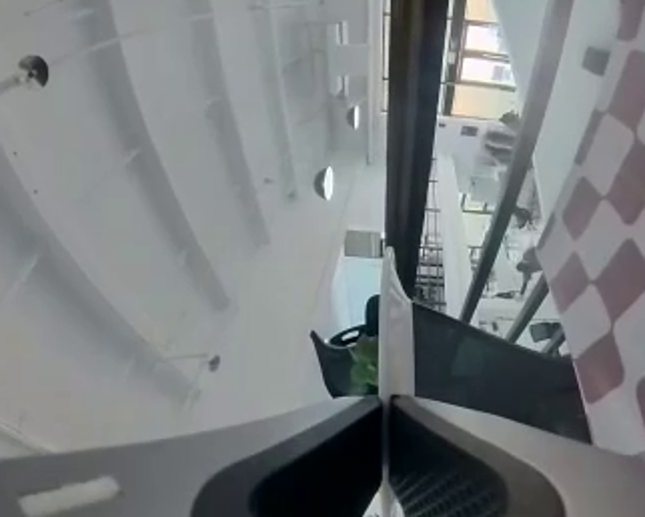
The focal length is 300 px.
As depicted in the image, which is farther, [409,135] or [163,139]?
[163,139]

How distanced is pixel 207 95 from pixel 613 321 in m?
4.785

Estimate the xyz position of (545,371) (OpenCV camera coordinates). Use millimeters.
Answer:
(468, 251, 516)

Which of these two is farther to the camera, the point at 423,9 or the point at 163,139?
the point at 163,139

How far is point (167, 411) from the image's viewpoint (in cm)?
365.1

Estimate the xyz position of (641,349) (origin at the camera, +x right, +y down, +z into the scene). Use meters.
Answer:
(0.323, 0.099, 0.199)

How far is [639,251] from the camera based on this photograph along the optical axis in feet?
0.706

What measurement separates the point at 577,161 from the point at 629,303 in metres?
0.243

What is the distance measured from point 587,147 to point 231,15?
4.836m

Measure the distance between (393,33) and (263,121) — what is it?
514.1 cm

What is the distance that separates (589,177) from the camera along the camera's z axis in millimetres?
314

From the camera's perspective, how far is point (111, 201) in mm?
2926

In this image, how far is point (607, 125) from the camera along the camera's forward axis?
0.266m

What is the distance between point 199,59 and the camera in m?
3.543

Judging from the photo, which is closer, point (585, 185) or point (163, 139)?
point (585, 185)

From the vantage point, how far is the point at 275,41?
173.30 inches

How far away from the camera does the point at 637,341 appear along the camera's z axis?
207mm

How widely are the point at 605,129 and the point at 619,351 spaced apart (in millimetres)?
290

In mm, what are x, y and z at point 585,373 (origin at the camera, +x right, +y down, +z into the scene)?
(342, 160, 294)

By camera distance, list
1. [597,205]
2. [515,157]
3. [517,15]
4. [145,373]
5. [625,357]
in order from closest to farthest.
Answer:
[625,357] < [597,205] < [515,157] < [517,15] < [145,373]

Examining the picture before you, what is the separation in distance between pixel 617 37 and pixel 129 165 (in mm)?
3893

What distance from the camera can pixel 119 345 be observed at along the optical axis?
303.4 cm

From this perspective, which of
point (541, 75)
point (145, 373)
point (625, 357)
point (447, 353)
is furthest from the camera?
point (145, 373)
